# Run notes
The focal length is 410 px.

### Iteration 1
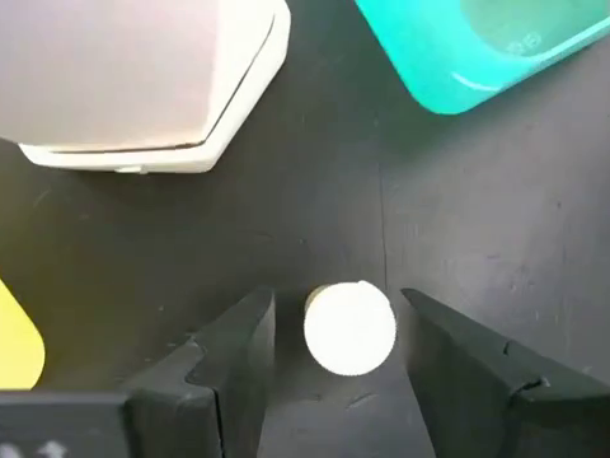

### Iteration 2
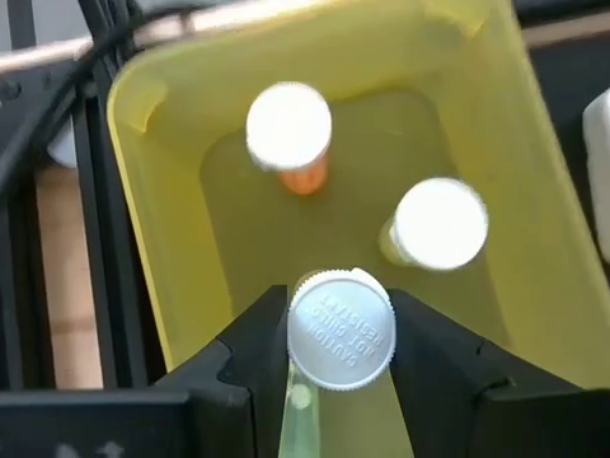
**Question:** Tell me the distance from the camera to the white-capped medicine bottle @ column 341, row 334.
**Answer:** ~9.2cm

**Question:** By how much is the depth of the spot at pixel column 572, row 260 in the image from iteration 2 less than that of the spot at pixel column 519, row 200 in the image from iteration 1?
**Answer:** 7.8cm

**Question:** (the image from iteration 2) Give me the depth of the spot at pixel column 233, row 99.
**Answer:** ~17.5cm

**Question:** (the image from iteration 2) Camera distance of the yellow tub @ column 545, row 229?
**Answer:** ~13.9cm

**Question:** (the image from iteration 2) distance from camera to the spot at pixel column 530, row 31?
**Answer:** ~20.2cm

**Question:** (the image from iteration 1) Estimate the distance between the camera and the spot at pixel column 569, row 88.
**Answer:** ~21.4cm

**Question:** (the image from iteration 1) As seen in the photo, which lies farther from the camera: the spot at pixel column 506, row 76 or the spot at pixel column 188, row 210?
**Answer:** the spot at pixel column 188, row 210

